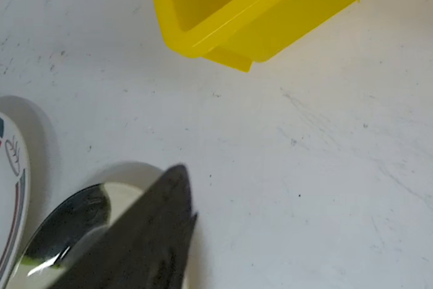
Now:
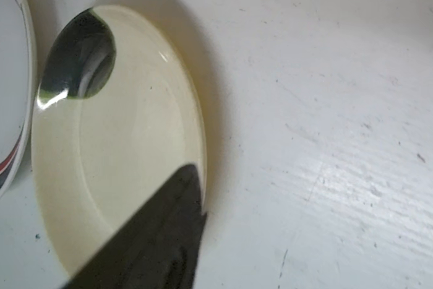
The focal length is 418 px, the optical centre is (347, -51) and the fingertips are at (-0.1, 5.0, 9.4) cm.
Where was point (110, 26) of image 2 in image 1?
[112, 202]
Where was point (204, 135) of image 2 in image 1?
out of view
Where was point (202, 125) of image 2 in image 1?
out of view
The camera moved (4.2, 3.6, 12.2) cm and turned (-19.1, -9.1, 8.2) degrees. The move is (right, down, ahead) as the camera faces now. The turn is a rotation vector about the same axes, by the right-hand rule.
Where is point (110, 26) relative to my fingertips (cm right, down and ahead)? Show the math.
Match in image 1: (112, 202)
Lens distortion: small
Without the rotation = (112, 202) rotated by (19.1, 9.1, -8.2) degrees = (238, 49)
Parallax in x = 238 − 110 = 128 px
Pixels from centre = 238 − 347 = -109 px
Depth = (focal length × move right − pixels from centre × move ahead) / parallax = (418 × 4.2 − (-109) × 12.2) / 128 = (1755.6 − (-1329.8)) / 128 = 3085.4 / 128 = 24.1 cm
Right of the camera ≈ -13.8 cm
Down from the camera ≈ 4.2 cm
From the fingertips = (right, down, depth) − fingertips = (-13.8, 4.2, 24.1) − (-0.1, 5.0, 9.4) = (-13.7, -0.8, 14.7) cm
If I closed now, would that point be between the fingertips? no
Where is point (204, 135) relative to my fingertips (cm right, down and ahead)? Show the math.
Match in image 1: out of view, so can't triangulate
Depth by eye ≈ 21.6 cm
Right of the camera ≈ -7.4 cm
Down from the camera ≈ 9.0 cm
From the fingertips = (right, down, depth) − fingertips = (-7.4, 9.0, 21.6) − (-0.1, 5.0, 9.4) = (-7.3, 4.0, 12.2) cm
If I closed now, would that point be between the fingertips? no
